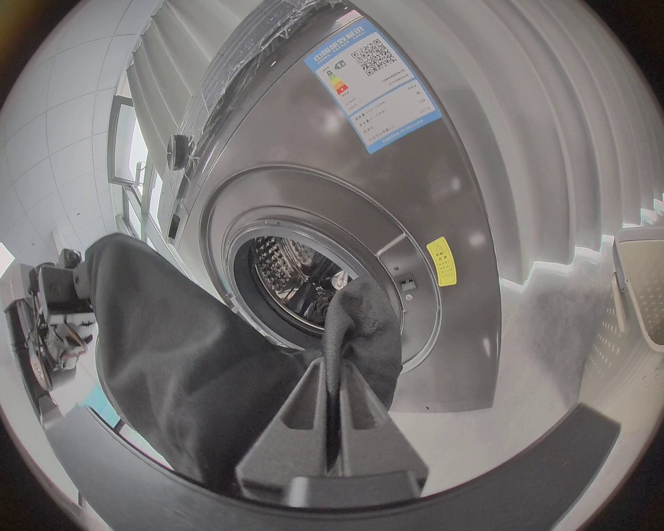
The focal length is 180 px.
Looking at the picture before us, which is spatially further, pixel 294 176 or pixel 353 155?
pixel 294 176

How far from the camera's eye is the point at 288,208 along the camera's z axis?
0.666 ft

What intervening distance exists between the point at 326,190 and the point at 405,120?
0.311 feet

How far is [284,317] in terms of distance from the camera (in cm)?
43.8

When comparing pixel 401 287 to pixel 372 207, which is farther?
pixel 401 287

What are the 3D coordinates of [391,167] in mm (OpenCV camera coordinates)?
(48, -81, 133)

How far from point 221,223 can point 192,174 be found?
0.091 m

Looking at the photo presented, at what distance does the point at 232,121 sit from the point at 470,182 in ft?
0.800

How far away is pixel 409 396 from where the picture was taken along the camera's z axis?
33.3 centimetres

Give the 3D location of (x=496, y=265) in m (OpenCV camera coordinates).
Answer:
(0.161, 0.000, 0.138)

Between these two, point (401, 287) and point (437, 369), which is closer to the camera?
point (401, 287)

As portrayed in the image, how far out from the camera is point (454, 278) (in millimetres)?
162

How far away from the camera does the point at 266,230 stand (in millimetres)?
225

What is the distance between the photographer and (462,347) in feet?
0.678

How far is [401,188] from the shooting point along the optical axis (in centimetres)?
14.0

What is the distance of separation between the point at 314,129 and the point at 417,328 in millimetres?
261

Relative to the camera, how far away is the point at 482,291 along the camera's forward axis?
0.157 metres
